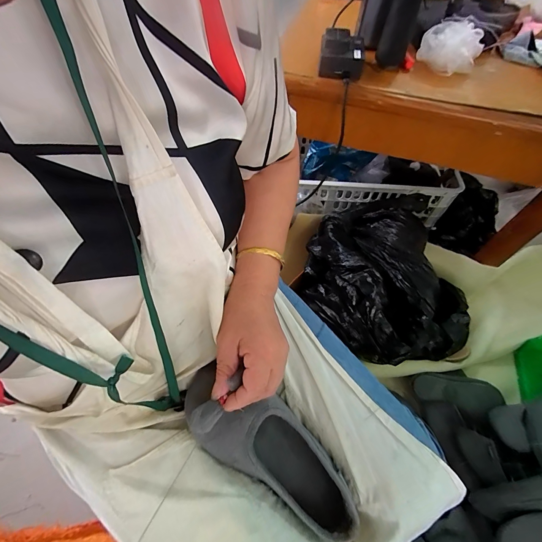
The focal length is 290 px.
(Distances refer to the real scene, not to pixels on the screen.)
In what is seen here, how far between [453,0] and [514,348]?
33.22 inches

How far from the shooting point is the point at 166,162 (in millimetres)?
175

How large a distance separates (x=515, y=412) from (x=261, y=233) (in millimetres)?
770

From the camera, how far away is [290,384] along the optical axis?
0.37m

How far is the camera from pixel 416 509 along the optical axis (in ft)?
1.00

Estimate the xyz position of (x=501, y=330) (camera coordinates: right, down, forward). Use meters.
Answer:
(0.670, 0.173, 0.848)

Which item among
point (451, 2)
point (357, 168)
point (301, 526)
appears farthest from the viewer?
point (357, 168)

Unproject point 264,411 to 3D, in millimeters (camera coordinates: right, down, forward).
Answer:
(-7, 155, 320)

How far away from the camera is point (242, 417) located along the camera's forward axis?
0.31 meters

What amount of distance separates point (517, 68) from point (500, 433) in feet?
2.45

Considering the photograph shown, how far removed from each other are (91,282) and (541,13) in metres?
0.96

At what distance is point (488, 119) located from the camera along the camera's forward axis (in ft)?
1.50

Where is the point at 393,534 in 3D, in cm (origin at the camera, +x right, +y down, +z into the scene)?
(12.9, 27.8, 30.7)

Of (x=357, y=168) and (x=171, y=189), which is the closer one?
(x=171, y=189)

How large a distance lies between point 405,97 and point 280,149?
28.8cm

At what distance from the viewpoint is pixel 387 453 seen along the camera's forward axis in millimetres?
320

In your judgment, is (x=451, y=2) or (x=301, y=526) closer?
(x=301, y=526)

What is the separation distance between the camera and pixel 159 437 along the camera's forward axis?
0.32m

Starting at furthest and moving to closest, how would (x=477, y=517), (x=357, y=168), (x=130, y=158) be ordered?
(x=357, y=168) > (x=477, y=517) > (x=130, y=158)

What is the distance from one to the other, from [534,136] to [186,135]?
53.9cm

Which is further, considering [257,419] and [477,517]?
[477,517]

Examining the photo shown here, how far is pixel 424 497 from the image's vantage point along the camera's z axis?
0.31 meters

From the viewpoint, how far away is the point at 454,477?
31.1 centimetres
